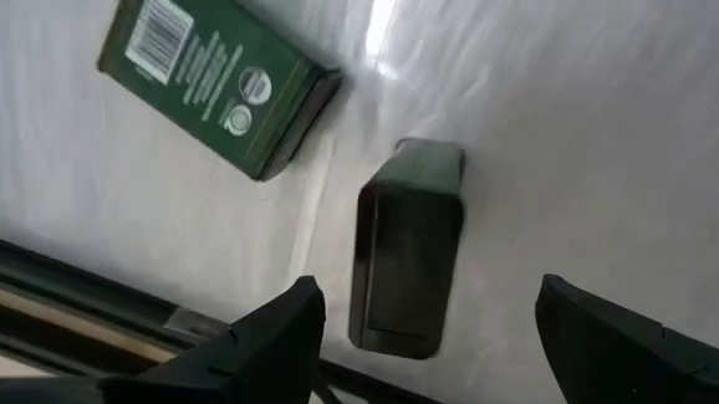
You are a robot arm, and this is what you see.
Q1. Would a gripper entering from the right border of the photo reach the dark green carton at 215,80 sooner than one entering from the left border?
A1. no

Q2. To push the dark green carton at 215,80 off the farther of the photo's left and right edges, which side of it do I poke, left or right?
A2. left

